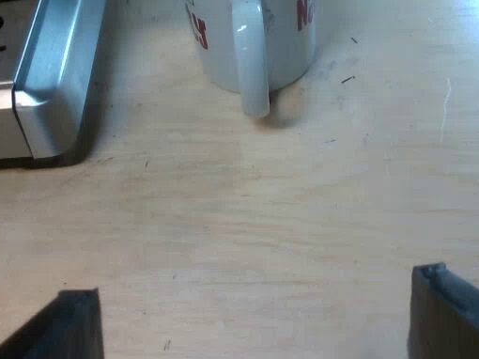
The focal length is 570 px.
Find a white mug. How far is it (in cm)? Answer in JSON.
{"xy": [248, 1], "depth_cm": 30.3}
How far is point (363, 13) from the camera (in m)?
0.41
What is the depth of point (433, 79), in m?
0.36
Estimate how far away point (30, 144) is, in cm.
33.9
